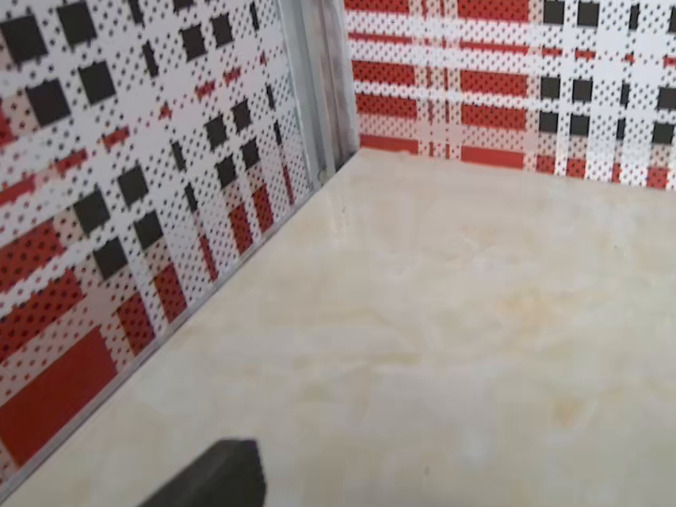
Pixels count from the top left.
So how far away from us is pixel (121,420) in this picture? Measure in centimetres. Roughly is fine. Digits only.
35

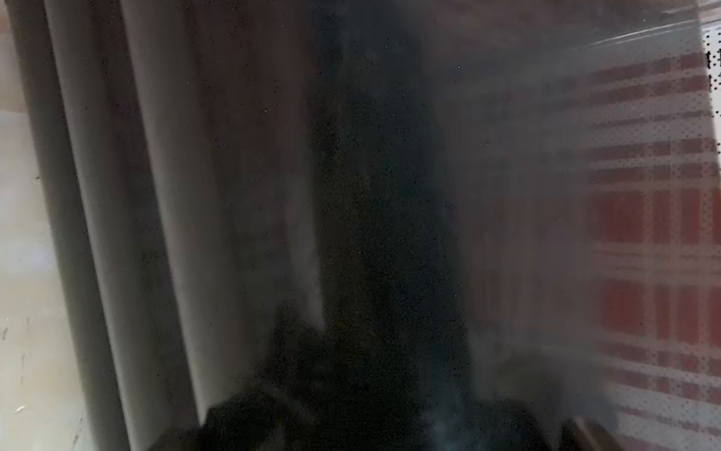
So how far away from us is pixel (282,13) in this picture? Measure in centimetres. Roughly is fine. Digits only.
7

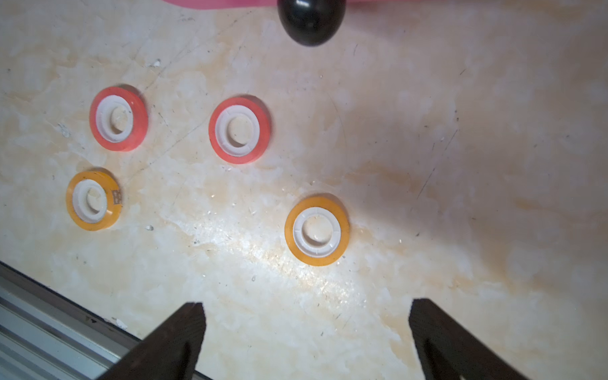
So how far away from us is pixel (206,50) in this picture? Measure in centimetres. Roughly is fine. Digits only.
20

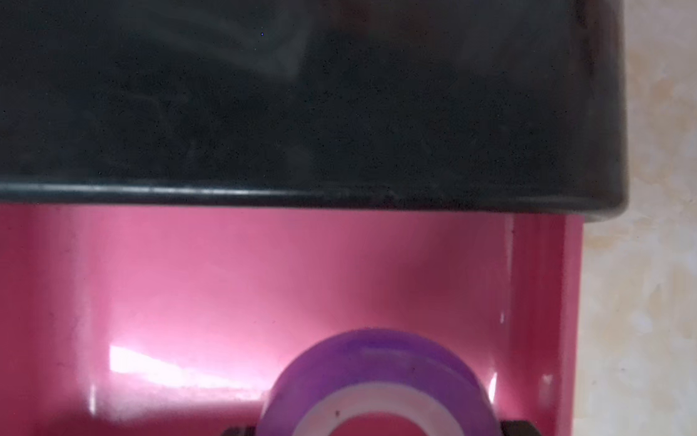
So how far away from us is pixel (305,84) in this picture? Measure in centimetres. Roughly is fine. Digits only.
10

